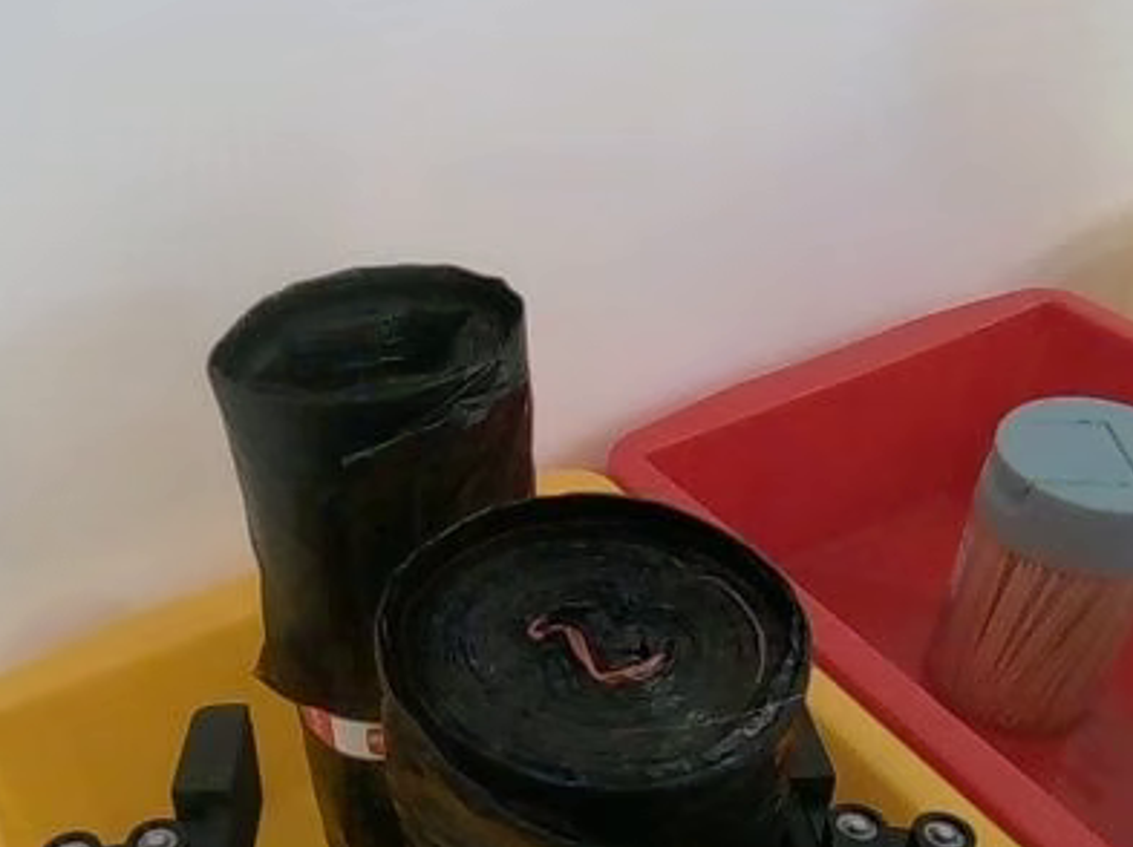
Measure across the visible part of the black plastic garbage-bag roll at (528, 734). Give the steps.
True size ≈ 4.0 cm
Edge pixels: (388, 728), (789, 746)
Size in pixels = √((789 - 388)² + (746 - 728)²) = 401 px
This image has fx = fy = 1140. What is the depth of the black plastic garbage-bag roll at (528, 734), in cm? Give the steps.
Depth = focal length × true size / size in pixels = 1140 × 4.0 / 401 = 11.4 cm
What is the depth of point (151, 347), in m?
0.247
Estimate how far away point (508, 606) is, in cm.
12.4
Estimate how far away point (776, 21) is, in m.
0.284
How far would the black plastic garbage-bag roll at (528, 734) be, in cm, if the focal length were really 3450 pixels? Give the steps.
Depth = focal length × true size / size in pixels = 3450 × 4.0 / 401 = 34.4 cm
